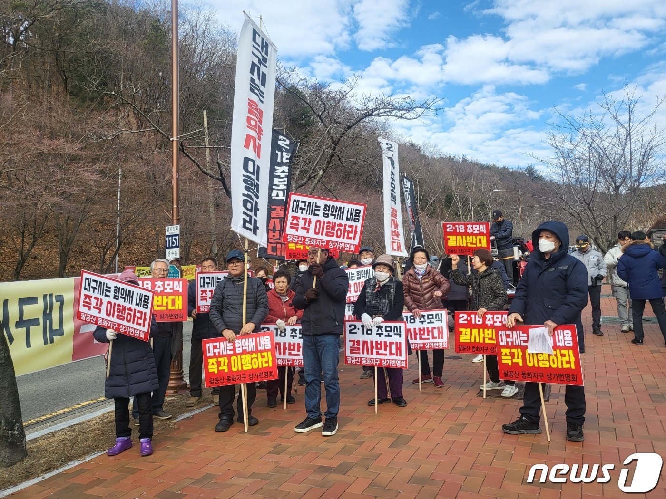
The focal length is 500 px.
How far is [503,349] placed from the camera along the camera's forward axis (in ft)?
17.4

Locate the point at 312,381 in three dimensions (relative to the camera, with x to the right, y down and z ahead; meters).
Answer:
(-0.23, 1.48, 5.52)

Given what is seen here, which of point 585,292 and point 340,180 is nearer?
point 585,292

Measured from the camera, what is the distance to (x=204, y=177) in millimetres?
24266

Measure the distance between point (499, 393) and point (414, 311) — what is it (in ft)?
5.06

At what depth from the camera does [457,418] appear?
5.60 m

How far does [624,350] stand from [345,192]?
63.3 ft

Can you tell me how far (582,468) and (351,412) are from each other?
2.68 meters

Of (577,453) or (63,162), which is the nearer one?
(577,453)

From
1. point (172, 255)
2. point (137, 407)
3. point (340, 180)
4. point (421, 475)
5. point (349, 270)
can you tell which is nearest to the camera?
point (421, 475)

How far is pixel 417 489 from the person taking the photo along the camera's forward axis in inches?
154

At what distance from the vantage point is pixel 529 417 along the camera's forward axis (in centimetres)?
503

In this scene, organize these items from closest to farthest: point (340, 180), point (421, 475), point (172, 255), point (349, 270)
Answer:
1. point (421, 475)
2. point (172, 255)
3. point (349, 270)
4. point (340, 180)

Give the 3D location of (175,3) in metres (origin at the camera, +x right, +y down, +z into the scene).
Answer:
(-2.65, -4.16, 8.36)

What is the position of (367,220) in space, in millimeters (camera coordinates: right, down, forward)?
(2079, -1764, 29875)

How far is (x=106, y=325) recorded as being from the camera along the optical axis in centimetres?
507

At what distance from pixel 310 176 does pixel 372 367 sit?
4.98 metres

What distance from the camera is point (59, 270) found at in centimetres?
2023

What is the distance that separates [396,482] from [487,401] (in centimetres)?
265

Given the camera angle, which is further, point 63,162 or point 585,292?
point 63,162

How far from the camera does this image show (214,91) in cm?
2781

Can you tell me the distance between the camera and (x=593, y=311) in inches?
419

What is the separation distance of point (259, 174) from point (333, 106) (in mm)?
5886
